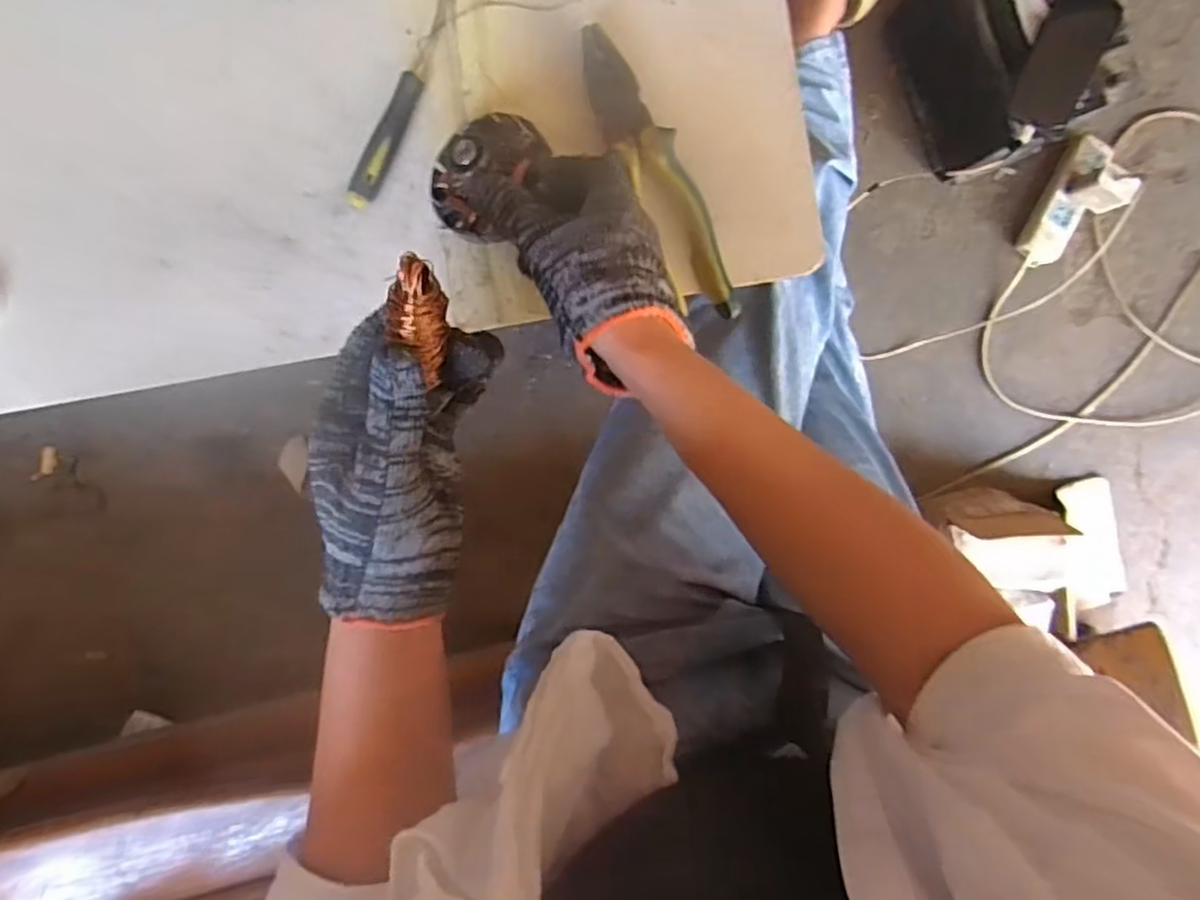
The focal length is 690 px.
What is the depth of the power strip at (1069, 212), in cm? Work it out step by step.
Endpoints: (1099, 138), (1031, 261)
Real size ≈ 19.0 cm
Size in pixels = sqrt((1099 - 1031)^2 + (261 - 138)^2) = 141 px
Depth = focal length * real size / size in pixels = 690 * 19.0 / 141 = 93.0 cm
